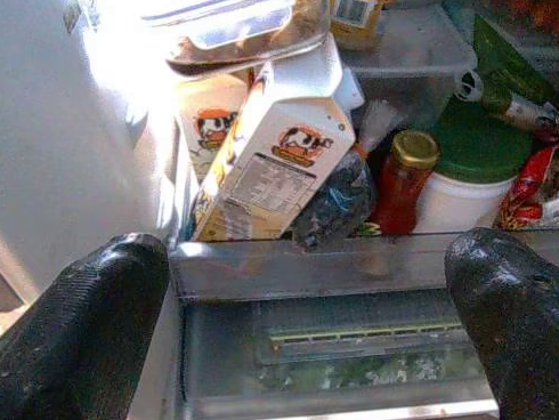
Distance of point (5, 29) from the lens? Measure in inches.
Roughly 7.0 in.

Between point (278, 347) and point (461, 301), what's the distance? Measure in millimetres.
Roughly 392 mm in a straight line.

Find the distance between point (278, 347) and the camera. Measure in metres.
I'd estimate 0.465 m.

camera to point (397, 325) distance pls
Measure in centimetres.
Close to 47.9 cm.

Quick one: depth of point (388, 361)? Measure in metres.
Looks like 0.466 m.

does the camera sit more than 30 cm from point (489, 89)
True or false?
true

